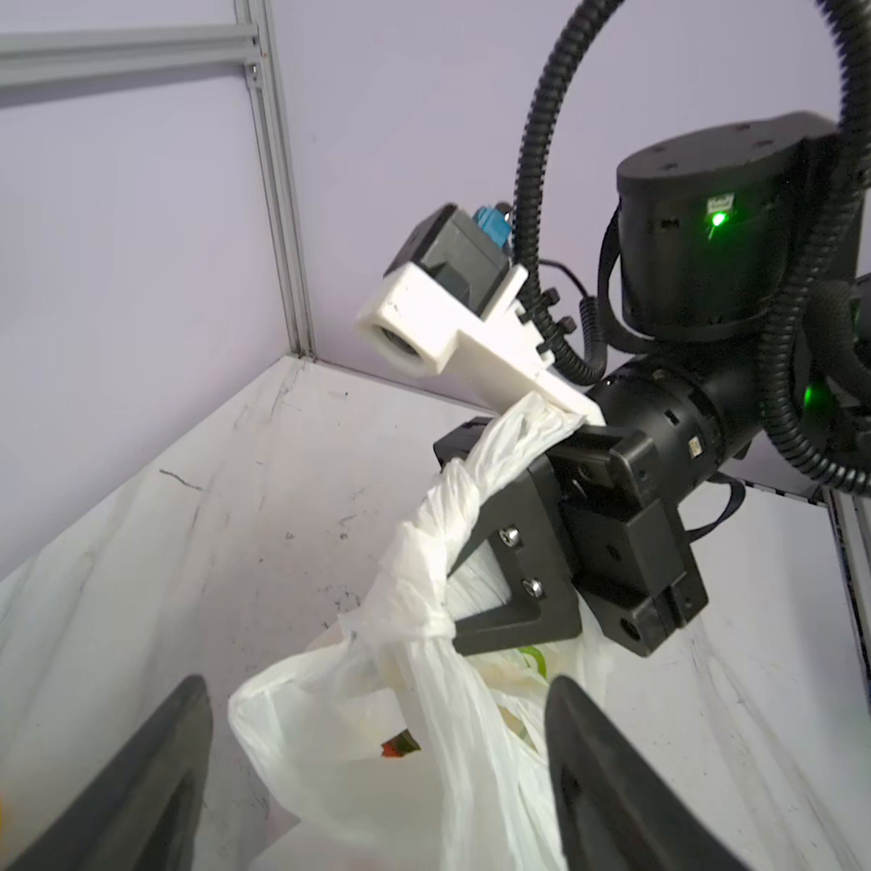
How far are the fingers' ends from the knot seen at (x=425, y=616)?
Answer: 4.0cm
